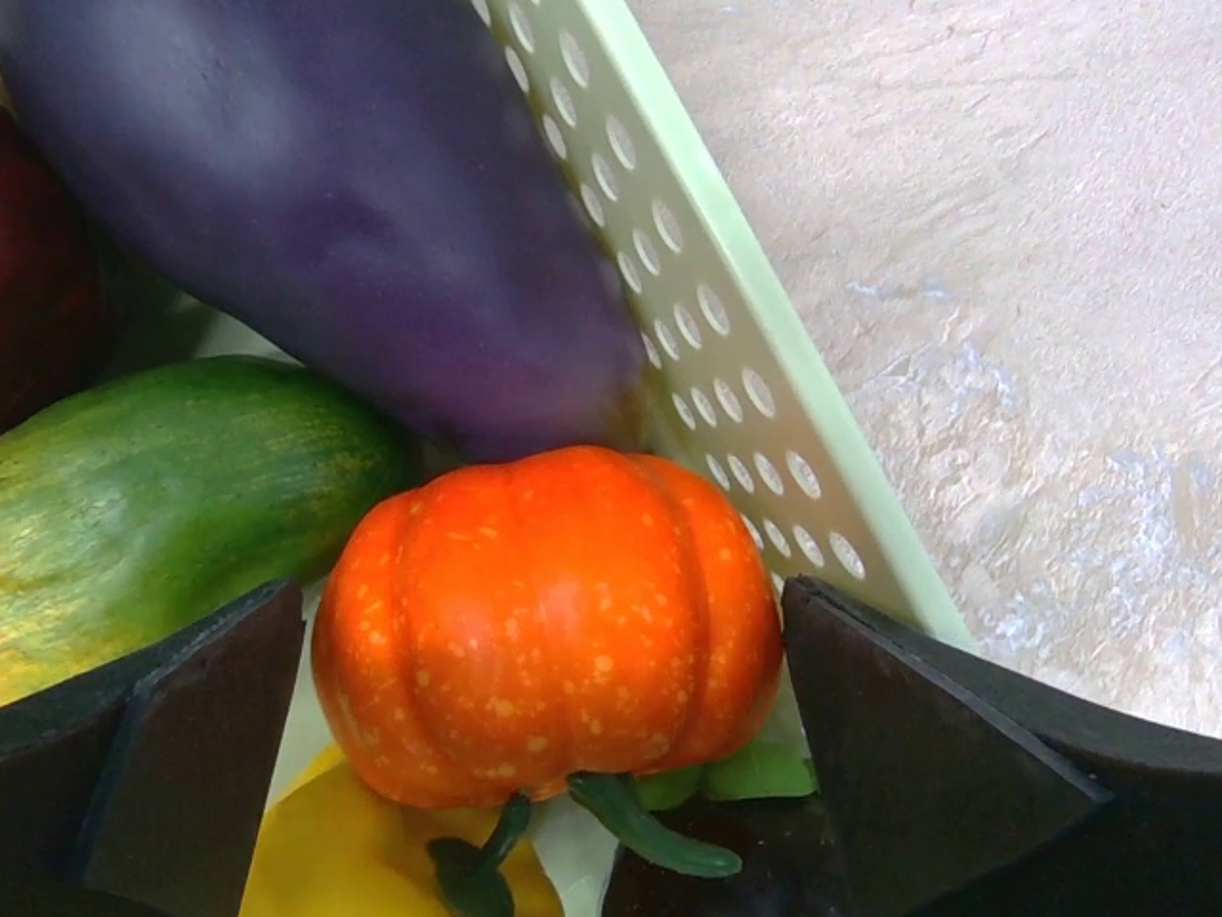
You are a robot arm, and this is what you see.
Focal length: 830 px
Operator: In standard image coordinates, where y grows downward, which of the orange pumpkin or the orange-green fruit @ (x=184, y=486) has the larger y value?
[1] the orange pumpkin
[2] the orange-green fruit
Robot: [1] the orange pumpkin
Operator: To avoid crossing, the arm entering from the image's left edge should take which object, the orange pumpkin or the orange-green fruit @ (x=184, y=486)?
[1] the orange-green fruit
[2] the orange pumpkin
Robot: [1] the orange-green fruit
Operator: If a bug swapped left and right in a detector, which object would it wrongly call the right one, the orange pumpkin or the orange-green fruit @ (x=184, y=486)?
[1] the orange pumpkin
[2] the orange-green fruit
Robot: [2] the orange-green fruit
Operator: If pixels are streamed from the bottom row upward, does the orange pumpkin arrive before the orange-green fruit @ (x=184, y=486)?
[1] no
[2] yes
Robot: [2] yes
